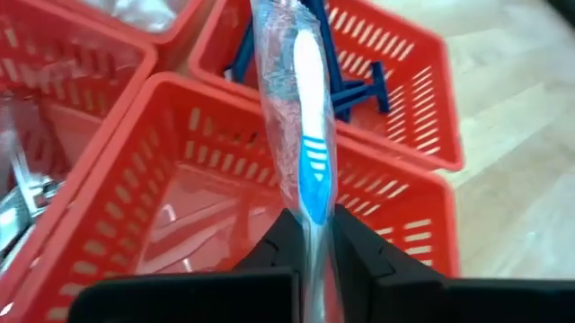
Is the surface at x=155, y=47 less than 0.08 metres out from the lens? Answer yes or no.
No
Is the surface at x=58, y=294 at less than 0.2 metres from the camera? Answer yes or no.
Yes
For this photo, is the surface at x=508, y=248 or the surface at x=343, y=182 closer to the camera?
The surface at x=343, y=182
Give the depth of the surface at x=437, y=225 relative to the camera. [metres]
0.145 metres
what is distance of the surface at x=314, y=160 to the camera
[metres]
0.103 metres
